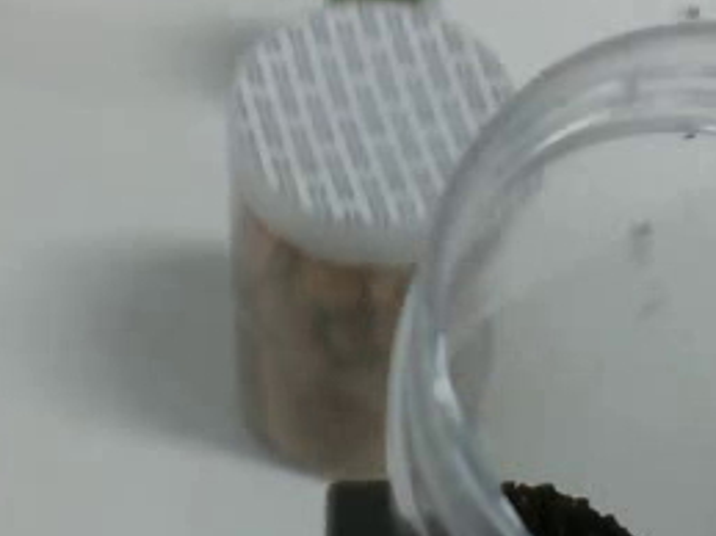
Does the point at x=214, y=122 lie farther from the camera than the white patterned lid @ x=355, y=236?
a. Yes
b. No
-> a
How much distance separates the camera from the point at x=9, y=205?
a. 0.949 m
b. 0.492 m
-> b
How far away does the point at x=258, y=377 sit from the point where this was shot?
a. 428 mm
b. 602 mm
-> a
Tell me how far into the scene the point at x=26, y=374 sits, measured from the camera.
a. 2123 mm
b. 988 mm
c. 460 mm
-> c
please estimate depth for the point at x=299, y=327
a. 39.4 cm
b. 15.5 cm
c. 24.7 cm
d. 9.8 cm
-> a
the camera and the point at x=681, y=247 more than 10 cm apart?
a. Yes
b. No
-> a
